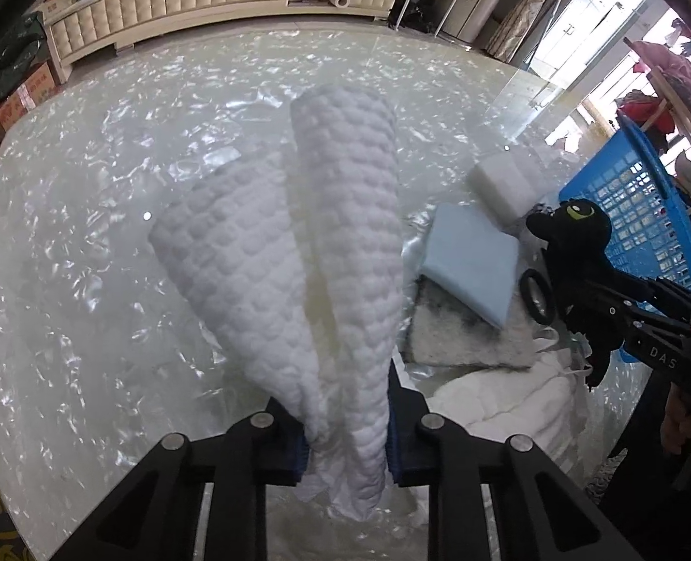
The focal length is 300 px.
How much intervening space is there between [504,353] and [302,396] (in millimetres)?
144

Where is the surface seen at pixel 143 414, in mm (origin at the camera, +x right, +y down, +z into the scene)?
(-106, 69, 116)

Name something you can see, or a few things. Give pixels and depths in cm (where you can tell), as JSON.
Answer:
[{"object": "white quilted cloth", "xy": [342, 272], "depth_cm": 6.8}, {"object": "tabletop", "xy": [76, 277]}]

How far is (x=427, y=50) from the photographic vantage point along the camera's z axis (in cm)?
31.1

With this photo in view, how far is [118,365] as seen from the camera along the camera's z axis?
120 millimetres

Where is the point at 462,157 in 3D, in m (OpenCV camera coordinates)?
(0.104, -0.110, 0.233)

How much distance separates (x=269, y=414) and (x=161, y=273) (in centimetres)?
11.2

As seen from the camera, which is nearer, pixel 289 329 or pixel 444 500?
pixel 444 500

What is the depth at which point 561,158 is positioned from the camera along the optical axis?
0.995ft

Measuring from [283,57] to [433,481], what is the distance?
33.6cm

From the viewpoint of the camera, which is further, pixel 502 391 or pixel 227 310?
pixel 502 391

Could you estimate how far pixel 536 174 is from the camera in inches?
9.10

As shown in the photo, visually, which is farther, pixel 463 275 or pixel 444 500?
pixel 463 275

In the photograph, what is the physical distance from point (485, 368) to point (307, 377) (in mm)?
136

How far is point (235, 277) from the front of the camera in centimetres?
6.1

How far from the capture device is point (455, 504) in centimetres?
4.6

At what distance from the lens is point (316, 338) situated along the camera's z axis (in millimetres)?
73

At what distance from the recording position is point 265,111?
0.650ft
